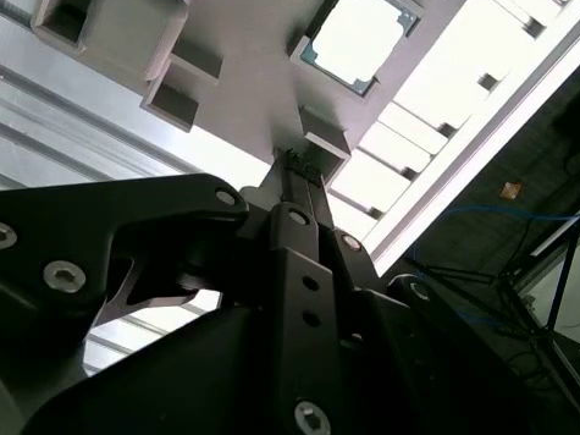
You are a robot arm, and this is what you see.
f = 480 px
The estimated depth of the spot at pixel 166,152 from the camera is 0.335 metres.
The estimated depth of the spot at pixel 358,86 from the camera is 0.303 metres.
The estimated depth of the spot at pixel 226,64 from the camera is 0.299 metres.
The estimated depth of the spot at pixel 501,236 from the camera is 1.292 metres.
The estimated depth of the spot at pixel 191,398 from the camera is 0.066 metres.
